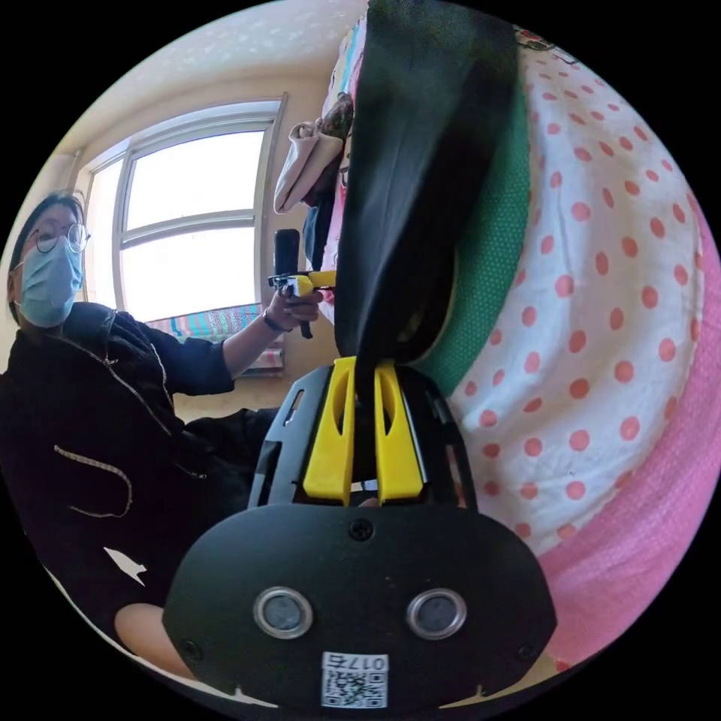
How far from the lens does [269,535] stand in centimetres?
4.1

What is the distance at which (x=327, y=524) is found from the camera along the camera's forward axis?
0.045 m

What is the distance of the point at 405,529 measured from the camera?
4.4 centimetres

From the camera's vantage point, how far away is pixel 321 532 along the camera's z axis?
0.044 metres

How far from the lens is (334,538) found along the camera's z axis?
0.139 feet

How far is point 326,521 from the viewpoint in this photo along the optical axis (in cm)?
4.6

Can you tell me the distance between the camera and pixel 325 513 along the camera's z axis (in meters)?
0.048

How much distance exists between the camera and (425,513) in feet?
0.155
